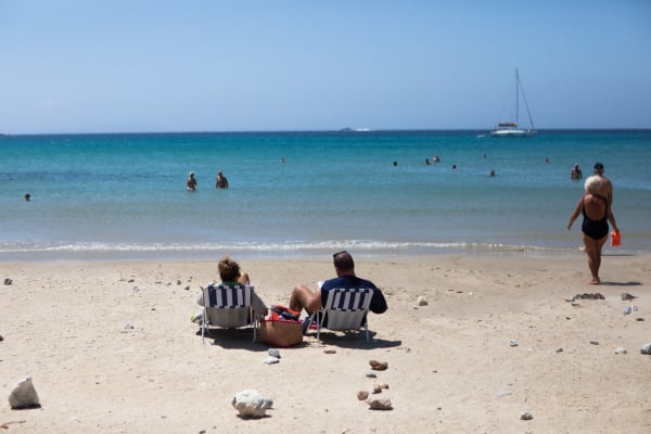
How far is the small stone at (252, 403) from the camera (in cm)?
557.0
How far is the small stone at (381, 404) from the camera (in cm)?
575.4
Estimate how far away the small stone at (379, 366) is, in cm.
691.4
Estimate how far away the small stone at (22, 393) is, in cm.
567.6
